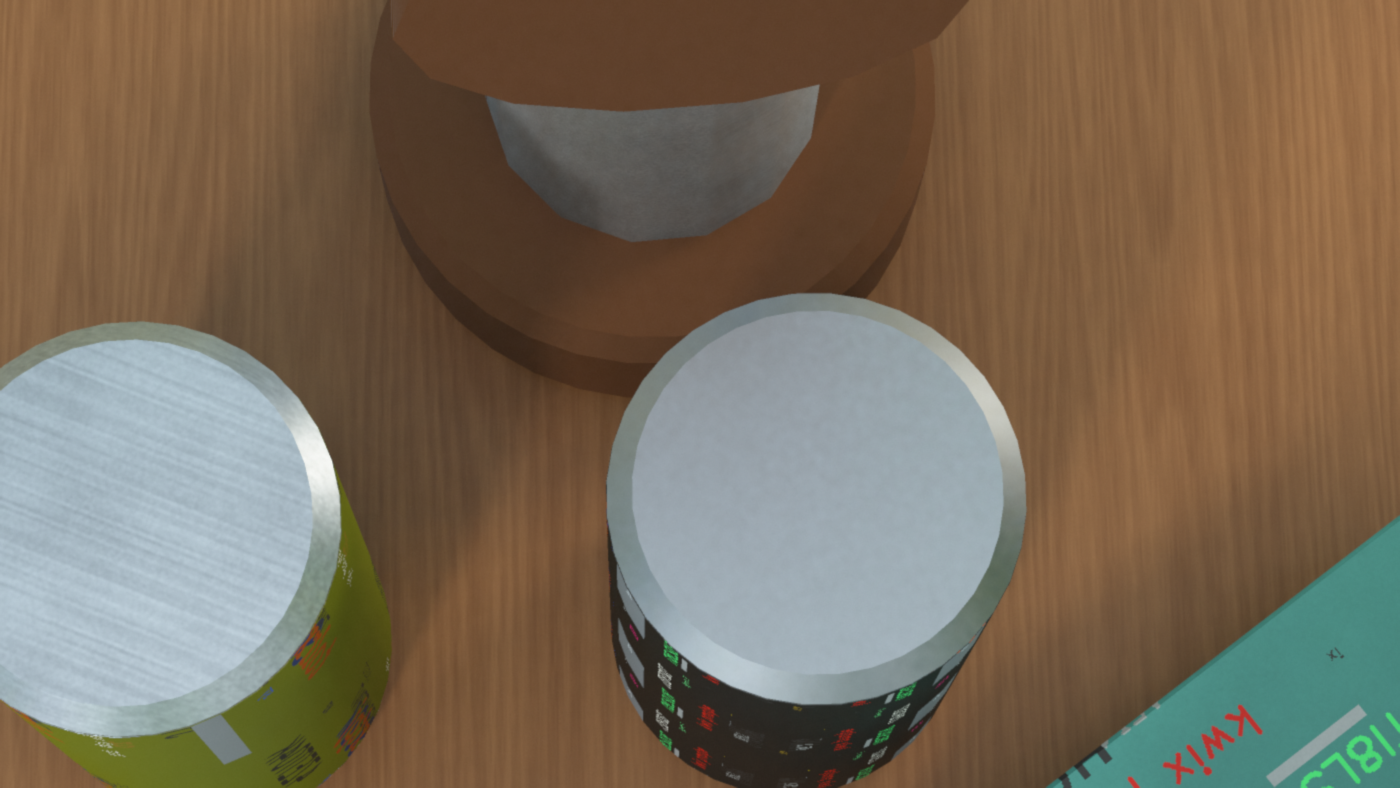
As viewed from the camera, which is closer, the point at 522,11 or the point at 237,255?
the point at 522,11

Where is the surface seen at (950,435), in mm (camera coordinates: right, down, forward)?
(39, 6, 531)

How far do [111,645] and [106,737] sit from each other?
0.01 m

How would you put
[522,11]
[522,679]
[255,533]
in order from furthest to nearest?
[522,679]
[255,533]
[522,11]

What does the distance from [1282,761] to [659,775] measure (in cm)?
11.9

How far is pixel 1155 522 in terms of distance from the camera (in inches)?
25.72

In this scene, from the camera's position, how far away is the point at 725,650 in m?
0.52

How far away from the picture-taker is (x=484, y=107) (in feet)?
2.08

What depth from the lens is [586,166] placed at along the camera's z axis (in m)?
0.59

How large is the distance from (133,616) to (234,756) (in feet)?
0.16

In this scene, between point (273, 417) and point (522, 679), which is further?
point (522, 679)

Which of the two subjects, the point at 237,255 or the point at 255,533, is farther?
the point at 237,255

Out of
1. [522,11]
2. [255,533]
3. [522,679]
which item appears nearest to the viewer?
[522,11]

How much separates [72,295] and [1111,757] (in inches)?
8.69

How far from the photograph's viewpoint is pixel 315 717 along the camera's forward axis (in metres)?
0.58

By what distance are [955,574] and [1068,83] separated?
176 millimetres

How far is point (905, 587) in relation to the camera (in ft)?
1.72

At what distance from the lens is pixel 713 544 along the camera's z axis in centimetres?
52.6

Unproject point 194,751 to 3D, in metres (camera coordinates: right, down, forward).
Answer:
(-0.081, 0.057, 0.546)

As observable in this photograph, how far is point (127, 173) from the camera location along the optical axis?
0.67 meters

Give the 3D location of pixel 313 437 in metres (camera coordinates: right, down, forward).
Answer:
(-0.061, 0.007, 0.532)

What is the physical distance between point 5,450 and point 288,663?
55 millimetres

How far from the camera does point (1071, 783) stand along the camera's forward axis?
59.4 cm
